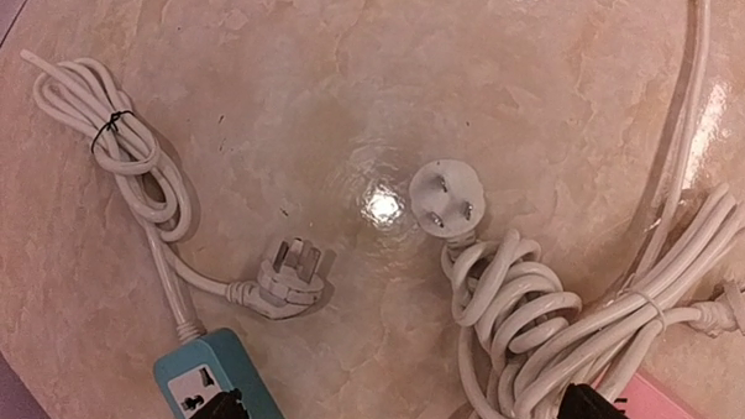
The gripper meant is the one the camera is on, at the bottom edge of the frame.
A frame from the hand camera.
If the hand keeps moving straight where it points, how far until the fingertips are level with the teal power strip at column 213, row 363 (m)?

0.087 m

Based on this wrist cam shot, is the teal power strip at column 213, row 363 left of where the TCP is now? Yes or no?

Yes

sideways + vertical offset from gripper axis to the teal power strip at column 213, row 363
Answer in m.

0.099 m to the left, 0.085 m down

